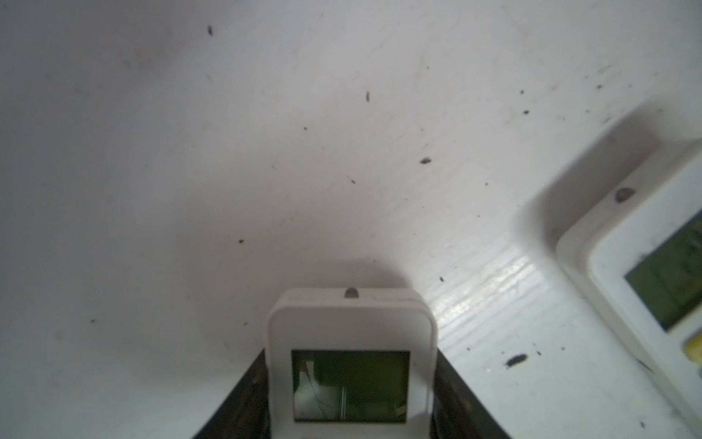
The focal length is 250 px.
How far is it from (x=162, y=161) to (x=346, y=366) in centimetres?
8.9

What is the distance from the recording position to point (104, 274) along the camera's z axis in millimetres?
91

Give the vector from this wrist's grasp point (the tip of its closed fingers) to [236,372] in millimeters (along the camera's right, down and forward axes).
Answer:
(-44, 8, 5)

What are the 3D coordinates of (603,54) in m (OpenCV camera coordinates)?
(0.081, -0.047, 0.078)

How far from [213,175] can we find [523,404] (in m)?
0.14

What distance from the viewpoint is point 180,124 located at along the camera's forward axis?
3.27 inches

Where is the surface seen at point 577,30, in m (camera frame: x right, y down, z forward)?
(0.072, -0.054, 0.077)

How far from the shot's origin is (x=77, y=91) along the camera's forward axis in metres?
0.08

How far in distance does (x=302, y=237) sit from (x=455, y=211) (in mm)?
55

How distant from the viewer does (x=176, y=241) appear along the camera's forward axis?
0.09m

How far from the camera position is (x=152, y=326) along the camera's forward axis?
0.10 meters

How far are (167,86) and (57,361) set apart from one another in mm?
110

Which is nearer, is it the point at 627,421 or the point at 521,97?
the point at 521,97

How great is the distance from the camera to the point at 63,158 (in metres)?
0.09

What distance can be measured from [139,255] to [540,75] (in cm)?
15.0

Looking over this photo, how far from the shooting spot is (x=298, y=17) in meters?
0.08

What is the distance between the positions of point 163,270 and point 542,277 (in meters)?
0.14

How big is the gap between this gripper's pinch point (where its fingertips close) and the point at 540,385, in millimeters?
78

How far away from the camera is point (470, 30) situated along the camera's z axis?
0.252ft

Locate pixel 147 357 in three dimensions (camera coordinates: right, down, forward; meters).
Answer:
(-0.079, 0.053, 0.097)

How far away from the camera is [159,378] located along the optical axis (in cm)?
9.8

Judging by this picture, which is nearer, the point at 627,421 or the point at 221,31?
the point at 221,31

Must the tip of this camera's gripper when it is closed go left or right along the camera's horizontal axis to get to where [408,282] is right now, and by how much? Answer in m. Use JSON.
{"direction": "right", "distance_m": 0.023}

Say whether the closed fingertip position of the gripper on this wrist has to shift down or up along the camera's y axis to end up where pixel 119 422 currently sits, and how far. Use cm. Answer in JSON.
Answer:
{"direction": "down", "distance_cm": 2.9}
